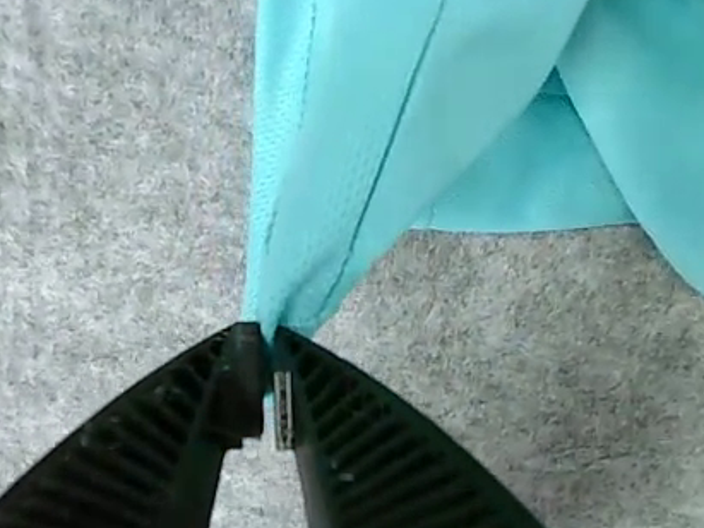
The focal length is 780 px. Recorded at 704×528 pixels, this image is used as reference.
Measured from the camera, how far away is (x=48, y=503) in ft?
0.291

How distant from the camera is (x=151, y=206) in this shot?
0.205 m

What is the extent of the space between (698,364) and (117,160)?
0.178 m

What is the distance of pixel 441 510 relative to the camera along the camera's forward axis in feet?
0.303

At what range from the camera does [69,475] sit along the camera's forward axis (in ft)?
0.306

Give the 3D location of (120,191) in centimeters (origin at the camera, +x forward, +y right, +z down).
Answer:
(20.2, -6.1, -1.9)

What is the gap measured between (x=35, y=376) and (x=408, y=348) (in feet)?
0.366

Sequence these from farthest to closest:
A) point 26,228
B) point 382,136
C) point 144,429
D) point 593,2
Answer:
1. point 26,228
2. point 593,2
3. point 382,136
4. point 144,429

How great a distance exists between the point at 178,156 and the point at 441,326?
0.090 meters

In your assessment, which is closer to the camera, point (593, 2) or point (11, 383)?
point (593, 2)

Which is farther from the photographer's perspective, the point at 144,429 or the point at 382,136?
the point at 382,136

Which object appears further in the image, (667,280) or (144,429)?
(667,280)

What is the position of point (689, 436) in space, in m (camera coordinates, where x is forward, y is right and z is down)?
(0.257, 0.105, 0.053)

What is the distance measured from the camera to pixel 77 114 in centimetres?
19.0

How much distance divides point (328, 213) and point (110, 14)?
80mm

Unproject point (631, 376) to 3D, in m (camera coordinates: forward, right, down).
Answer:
(0.244, 0.083, 0.033)

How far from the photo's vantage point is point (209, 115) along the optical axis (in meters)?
0.193

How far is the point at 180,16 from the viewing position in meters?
0.180

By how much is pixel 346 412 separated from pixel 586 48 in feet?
0.358

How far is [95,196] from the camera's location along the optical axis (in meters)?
0.202

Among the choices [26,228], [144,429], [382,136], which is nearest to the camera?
[144,429]

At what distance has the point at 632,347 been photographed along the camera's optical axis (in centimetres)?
23.8

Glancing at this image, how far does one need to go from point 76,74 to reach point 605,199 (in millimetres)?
138
